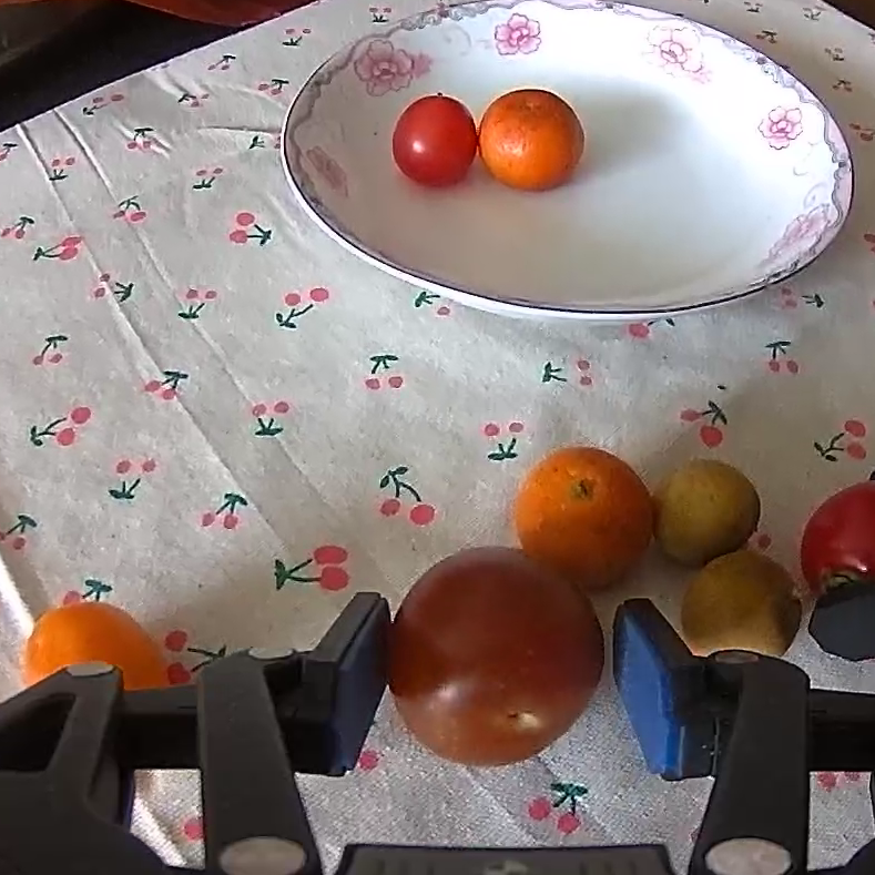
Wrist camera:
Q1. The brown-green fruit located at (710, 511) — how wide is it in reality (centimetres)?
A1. 2.5 centimetres.

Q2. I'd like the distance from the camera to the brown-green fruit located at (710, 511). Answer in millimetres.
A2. 178 millimetres.

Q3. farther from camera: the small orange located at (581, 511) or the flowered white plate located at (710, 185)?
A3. The flowered white plate.

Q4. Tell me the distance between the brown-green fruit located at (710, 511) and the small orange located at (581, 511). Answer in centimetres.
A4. 2.9 centimetres.

